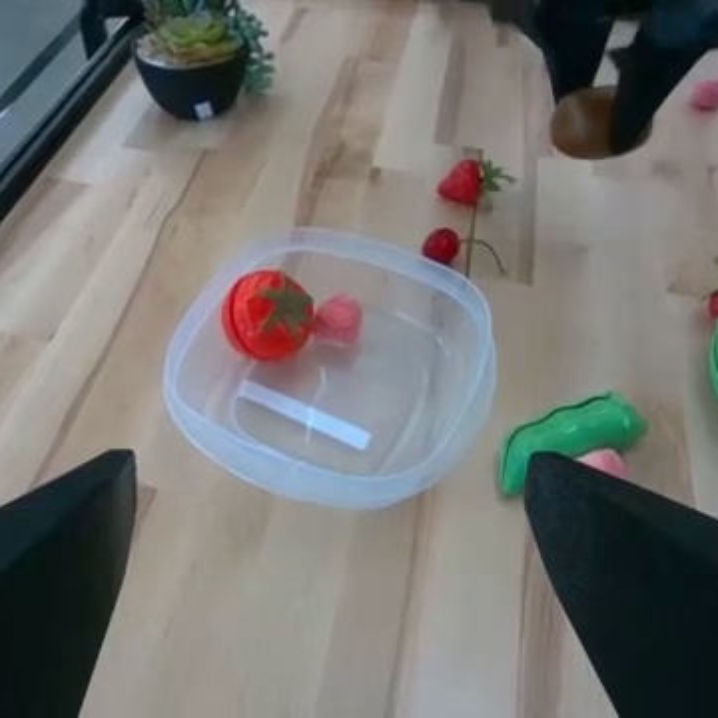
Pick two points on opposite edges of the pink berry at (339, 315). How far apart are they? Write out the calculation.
True size ≈ 3.2 cm
Edges: (339, 296), (339, 346)
Size in the image = 346 - 296 = 50 px
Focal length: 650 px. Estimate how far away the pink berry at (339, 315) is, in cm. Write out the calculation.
Depth = focal length × true size / size in the image = 650 × 3.2 / 50 = 41.6 cm
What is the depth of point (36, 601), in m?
0.07
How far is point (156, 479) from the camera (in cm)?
36.5
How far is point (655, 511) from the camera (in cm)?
8.1
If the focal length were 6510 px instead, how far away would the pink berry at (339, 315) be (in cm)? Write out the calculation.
Depth = focal length × true size / size in the image = 6510 × 3.2 / 50 = 416.6 cm
